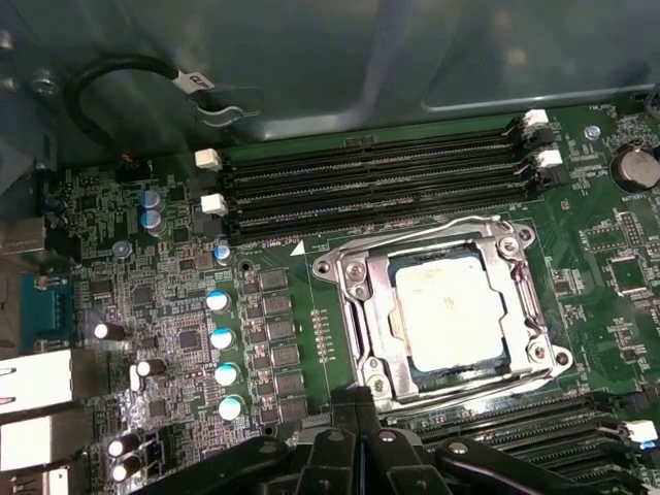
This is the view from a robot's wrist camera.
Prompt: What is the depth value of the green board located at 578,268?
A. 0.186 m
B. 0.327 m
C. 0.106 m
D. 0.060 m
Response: A

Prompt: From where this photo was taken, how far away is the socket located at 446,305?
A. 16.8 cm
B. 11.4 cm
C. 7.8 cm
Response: A

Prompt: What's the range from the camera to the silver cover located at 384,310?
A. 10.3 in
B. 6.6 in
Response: B

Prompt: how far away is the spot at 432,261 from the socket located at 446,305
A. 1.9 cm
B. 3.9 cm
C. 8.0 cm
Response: A

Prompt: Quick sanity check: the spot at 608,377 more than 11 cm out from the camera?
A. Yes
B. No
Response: A

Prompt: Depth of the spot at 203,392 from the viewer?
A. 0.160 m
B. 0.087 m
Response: A

